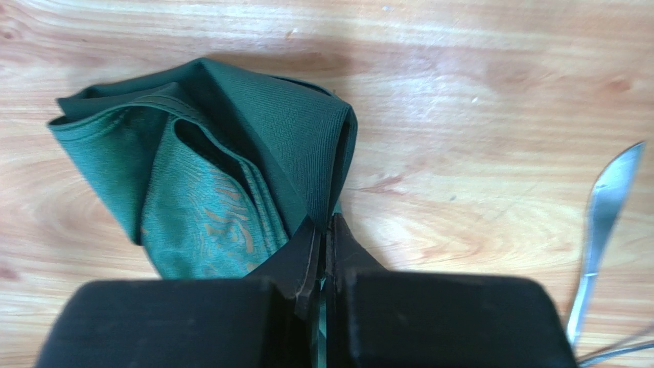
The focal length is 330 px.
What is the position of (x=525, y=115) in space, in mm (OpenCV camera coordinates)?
(94, -31, 152)

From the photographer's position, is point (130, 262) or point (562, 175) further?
point (130, 262)

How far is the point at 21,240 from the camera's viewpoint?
209 mm

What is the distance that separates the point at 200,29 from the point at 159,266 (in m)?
0.13

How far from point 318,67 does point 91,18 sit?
4.02 inches

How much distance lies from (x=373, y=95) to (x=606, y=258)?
166mm

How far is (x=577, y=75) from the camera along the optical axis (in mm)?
142

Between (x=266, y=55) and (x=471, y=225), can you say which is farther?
(x=471, y=225)

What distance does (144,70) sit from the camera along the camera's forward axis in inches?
6.04

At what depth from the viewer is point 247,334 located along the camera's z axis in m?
0.03

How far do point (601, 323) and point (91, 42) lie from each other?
13.02 inches

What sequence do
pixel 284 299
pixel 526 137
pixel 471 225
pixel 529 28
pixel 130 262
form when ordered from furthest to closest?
pixel 130 262
pixel 471 225
pixel 526 137
pixel 529 28
pixel 284 299

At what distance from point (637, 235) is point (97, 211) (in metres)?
0.31

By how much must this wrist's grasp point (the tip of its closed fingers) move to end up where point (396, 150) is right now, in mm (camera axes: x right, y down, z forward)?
(37, -34, 15)

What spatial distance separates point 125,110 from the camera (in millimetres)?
150

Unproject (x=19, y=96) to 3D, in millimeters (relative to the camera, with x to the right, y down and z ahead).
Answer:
(-152, -43, 163)

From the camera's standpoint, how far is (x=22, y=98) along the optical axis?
6.44 inches

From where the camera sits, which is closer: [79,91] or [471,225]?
[79,91]

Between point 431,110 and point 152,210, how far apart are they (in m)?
0.15

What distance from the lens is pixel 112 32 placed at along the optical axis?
0.15 metres

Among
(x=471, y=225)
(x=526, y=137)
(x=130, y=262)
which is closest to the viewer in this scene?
(x=526, y=137)

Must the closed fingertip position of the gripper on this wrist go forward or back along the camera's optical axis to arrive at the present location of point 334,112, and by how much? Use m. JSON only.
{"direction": "back", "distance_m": 0.018}

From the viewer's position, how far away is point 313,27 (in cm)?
14.0

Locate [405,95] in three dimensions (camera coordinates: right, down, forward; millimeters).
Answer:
(38, -40, 151)

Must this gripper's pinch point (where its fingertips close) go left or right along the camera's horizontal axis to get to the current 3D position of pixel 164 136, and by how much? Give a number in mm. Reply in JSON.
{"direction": "left", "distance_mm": 80}

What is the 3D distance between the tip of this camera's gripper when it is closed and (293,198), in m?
0.03

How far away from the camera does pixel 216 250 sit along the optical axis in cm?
18.8
